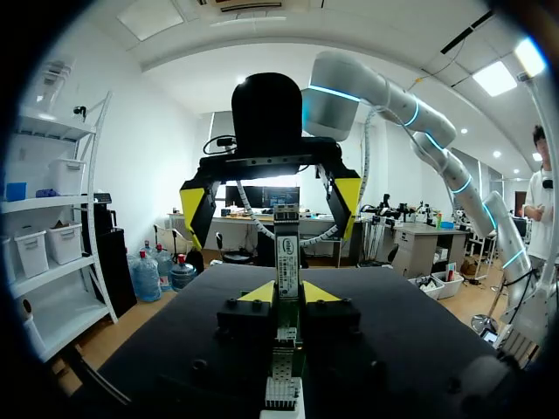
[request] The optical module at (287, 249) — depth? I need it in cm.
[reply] Close to 10 cm.
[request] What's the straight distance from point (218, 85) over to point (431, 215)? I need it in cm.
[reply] My estimate is 374 cm.
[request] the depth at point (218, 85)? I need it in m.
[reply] Roughly 1.94 m from the viewpoint.
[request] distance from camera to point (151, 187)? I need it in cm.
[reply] Its depth is about 193 cm.
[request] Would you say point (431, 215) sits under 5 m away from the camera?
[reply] Yes
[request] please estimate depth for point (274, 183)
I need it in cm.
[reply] About 295 cm.
